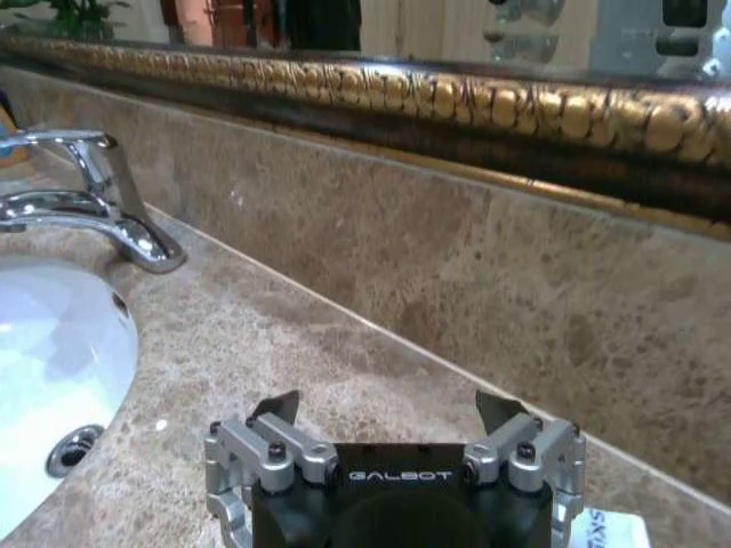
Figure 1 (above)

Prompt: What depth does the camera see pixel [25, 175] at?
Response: Looks like 0.717 m.

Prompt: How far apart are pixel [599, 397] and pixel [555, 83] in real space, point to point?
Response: Roughly 0.160 m in a straight line.

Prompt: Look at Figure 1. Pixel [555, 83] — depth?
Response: Around 0.206 m.

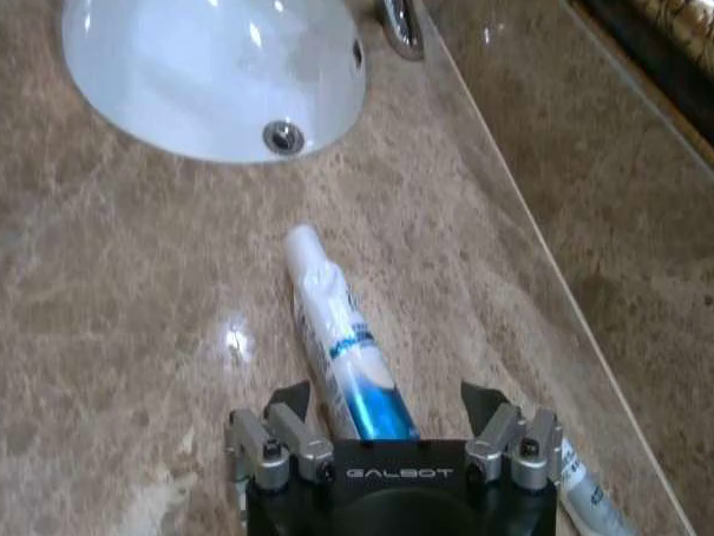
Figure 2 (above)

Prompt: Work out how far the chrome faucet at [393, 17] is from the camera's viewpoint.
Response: 0.497 m.

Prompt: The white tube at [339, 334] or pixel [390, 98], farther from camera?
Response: Pixel [390, 98] is the more distant one.

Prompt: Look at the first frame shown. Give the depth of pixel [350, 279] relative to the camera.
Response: Its depth is about 0.368 m.

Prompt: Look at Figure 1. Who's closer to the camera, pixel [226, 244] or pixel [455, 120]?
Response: Pretty sure it's pixel [455, 120].

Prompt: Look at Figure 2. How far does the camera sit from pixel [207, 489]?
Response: Looks like 0.200 m.

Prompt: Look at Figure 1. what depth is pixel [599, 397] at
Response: The depth is 0.254 m.

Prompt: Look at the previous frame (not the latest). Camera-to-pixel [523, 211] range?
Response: It's roughly 0.248 m from the lens.

